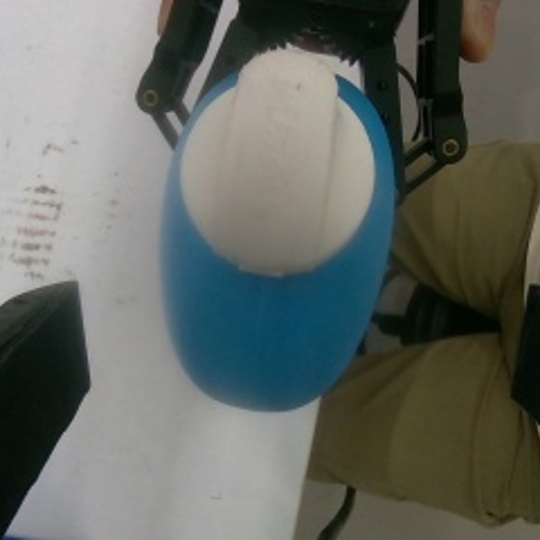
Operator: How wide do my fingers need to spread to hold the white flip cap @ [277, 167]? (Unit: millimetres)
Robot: 34 millimetres.
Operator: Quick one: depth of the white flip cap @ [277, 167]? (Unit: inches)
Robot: 3 inches.
